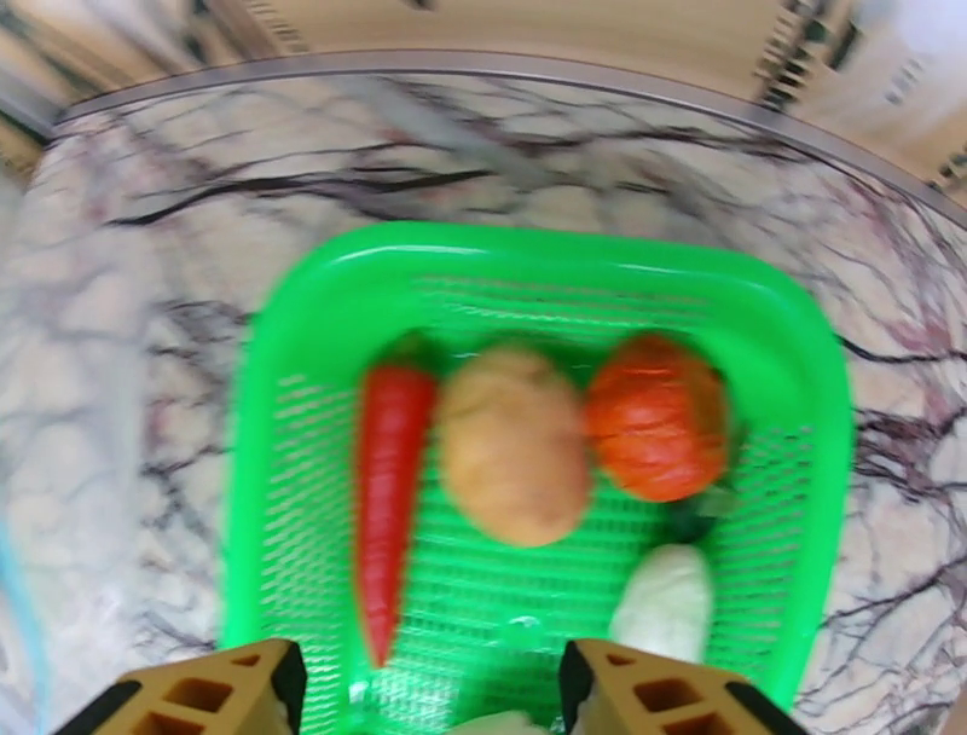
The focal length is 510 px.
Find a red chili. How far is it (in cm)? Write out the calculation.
Position in the image: (400, 386)
Endpoints: (356, 492), (415, 502)
Size in the image = √((415 − 356)² + (502 − 492)²) = 60 px
Physical size ≈ 3.1 cm
Depth = focal length × physical size / size in the image = 510 × 3.1 / 60 = 26.4 cm
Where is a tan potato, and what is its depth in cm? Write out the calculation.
Position in the image: (508, 411)
Endpoints: (500, 348), (525, 545)
Size in the image = √((525 − 500)² + (545 − 348)²) = 199 px
Physical size ≈ 9.3 cm
Depth = focal length × physical size / size in the image = 510 × 9.3 / 199 = 23.8 cm
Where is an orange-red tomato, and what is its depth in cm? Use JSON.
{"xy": [656, 401], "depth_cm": 20.4}
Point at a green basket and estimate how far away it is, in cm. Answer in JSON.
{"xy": [491, 611], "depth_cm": 26.8}
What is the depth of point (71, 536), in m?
0.34
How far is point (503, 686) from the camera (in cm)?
26.1
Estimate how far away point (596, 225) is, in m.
0.27
